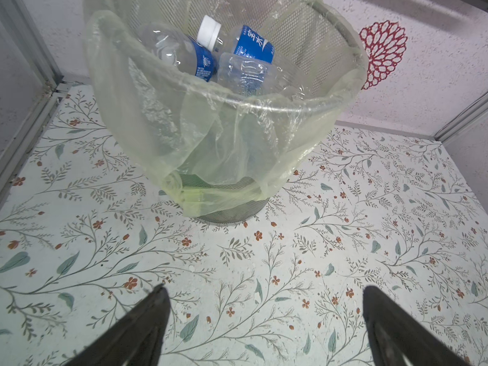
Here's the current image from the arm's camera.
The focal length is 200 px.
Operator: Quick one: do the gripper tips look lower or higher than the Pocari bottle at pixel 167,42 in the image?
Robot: Lower.
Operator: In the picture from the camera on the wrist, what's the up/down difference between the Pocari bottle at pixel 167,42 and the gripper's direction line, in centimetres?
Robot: Up: 11.5cm.
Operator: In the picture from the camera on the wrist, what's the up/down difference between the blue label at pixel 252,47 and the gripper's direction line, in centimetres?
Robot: Up: 11.2cm.
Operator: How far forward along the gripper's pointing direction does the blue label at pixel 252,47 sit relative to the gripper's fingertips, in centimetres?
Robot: About 23.0cm.
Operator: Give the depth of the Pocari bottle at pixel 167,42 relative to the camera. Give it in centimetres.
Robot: About 22.9cm.
